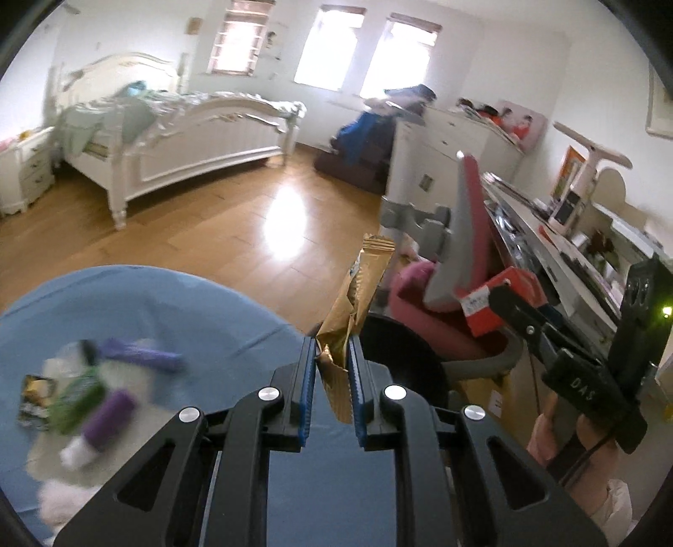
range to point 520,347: 43.9 centimetres
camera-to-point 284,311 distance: 107.6 centimetres
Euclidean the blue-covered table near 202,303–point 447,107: 328.1 centimetres
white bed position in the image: 177,139
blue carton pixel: not visible
